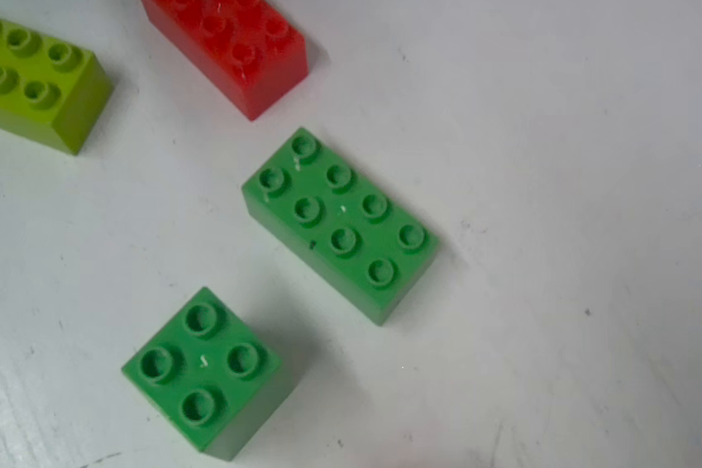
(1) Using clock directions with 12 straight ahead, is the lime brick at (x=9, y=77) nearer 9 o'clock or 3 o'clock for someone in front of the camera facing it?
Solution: 3 o'clock
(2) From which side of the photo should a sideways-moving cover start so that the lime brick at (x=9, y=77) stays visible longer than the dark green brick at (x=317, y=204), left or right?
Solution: right
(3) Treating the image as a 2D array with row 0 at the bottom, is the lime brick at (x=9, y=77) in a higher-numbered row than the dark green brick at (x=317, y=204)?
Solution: yes
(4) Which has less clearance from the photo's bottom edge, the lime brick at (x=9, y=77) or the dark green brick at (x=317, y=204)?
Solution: the dark green brick
